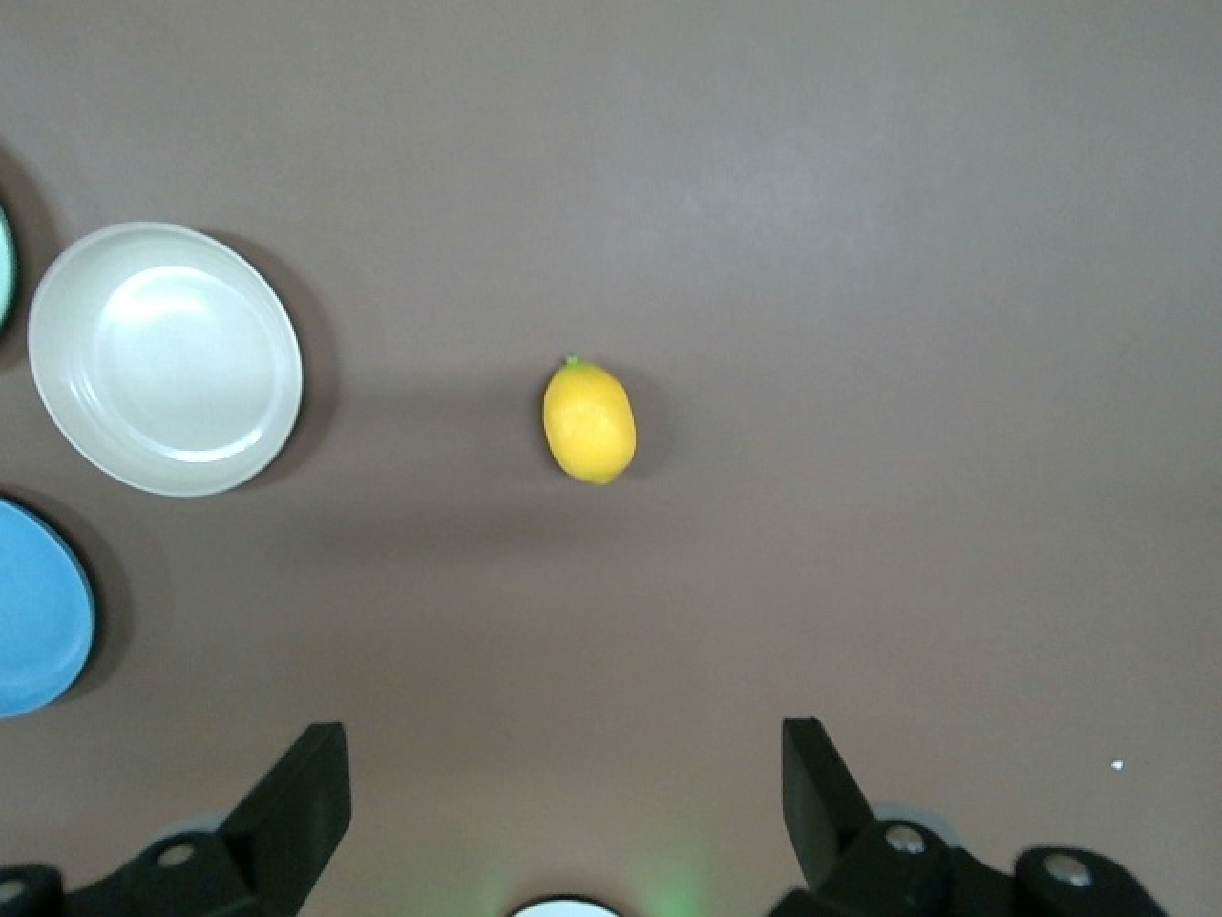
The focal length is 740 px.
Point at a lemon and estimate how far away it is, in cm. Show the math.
Pixel: (587, 409)
Edges: (589, 363), (589, 482)
Size in pixels = 482 - 363 = 119 px
True size ≈ 8.2 cm
Depth = focal length · true size / size in pixels = 740 · 8.2 / 119 = 51.0 cm
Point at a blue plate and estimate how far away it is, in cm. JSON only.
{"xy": [44, 583], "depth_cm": 59.3}
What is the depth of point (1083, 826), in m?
0.636
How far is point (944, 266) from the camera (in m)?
0.528
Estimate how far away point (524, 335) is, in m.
0.547
